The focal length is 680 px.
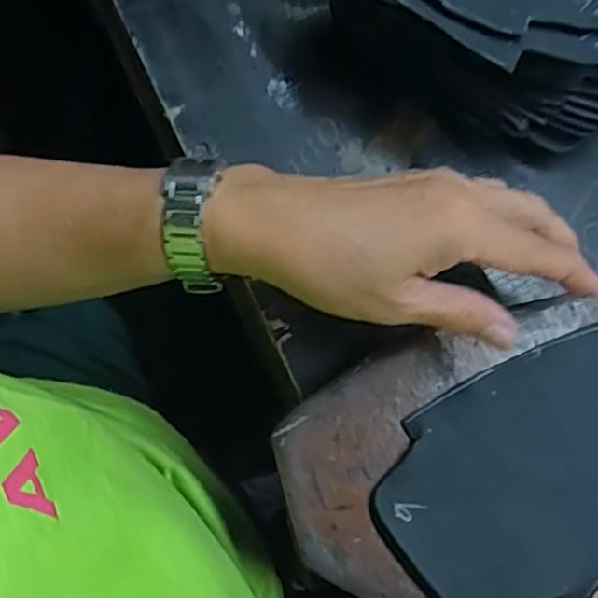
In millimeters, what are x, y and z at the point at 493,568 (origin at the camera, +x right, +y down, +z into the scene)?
(89, 125, 316)

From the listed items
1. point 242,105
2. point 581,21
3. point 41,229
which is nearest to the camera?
point 41,229

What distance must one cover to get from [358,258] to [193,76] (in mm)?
180

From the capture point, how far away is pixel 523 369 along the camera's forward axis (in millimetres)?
344

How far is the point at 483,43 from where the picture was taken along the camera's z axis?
1.092 ft

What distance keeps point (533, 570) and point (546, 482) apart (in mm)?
41

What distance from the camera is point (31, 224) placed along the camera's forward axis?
29.5cm

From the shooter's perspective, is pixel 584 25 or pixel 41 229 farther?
pixel 584 25

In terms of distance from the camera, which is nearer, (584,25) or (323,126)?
(584,25)

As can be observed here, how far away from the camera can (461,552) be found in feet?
1.039

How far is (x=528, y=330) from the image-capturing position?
35.4cm

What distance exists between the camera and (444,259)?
0.287 meters

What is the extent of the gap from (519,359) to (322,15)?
0.226m

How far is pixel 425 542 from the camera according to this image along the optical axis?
0.316 meters

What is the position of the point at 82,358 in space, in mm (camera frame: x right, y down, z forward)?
(-147, 41, 453)

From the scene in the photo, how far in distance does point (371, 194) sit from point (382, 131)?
119 mm

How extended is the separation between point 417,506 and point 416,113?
0.700 feet

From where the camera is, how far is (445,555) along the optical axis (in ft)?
1.036

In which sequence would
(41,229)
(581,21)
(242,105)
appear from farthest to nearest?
(242,105), (581,21), (41,229)

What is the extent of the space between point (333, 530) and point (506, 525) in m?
0.080

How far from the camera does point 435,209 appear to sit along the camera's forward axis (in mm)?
284

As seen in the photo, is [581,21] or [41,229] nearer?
[41,229]

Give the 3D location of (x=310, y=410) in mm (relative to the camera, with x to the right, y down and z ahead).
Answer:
(5, 55, 331)
